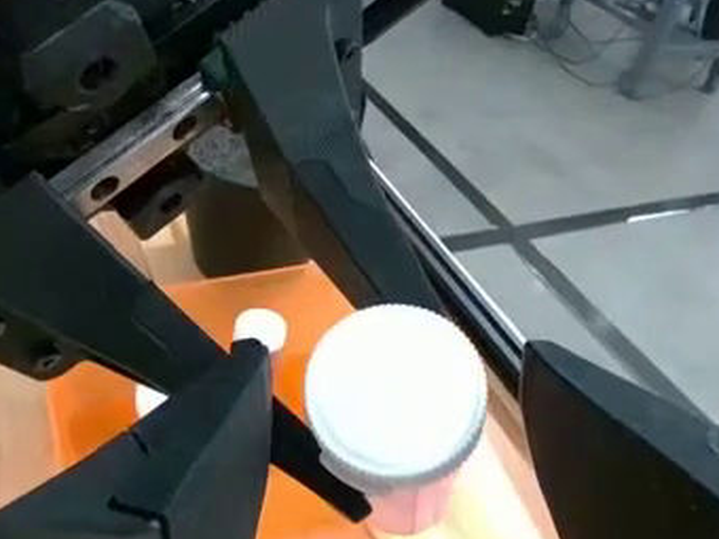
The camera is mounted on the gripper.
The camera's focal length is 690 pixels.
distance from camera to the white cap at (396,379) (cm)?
The camera is 9.6 cm from the white cap at (396,379).

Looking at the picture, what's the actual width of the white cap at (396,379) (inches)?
1.0 in, roughly.

